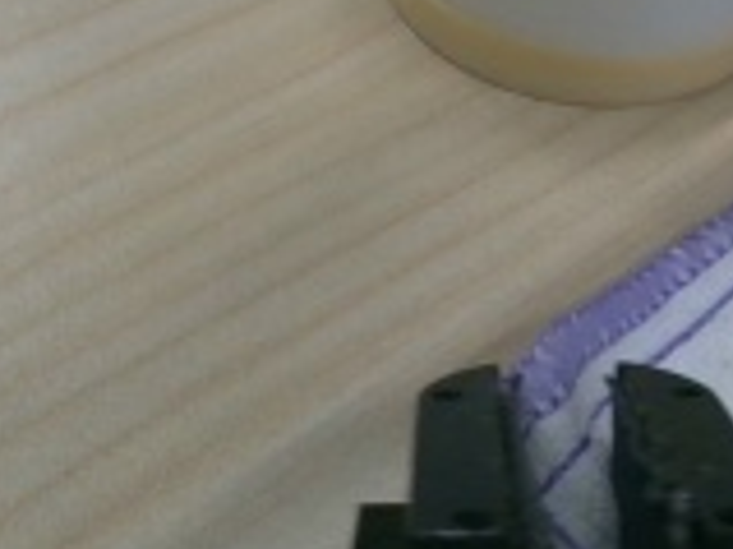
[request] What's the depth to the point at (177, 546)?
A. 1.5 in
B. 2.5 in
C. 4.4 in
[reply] C
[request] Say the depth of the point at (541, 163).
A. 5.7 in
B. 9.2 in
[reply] A
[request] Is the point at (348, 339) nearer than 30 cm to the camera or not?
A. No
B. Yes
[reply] B
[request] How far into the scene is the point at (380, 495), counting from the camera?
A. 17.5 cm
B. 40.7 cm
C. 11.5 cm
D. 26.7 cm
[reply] C
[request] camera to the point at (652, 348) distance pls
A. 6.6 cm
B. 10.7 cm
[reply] B
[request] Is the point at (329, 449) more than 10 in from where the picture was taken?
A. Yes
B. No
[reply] B
